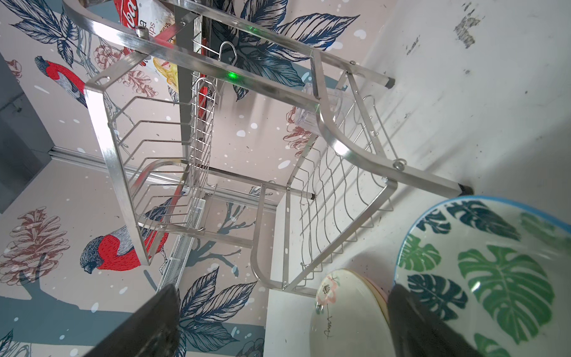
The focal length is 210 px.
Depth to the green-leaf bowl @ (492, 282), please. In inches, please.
5.3 in
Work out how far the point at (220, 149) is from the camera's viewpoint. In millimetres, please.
817 mm
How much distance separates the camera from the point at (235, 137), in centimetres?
76.6 cm
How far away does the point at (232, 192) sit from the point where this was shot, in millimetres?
1004 mm
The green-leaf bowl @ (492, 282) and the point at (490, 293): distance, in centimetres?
0.7 cm
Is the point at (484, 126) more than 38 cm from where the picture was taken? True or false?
false
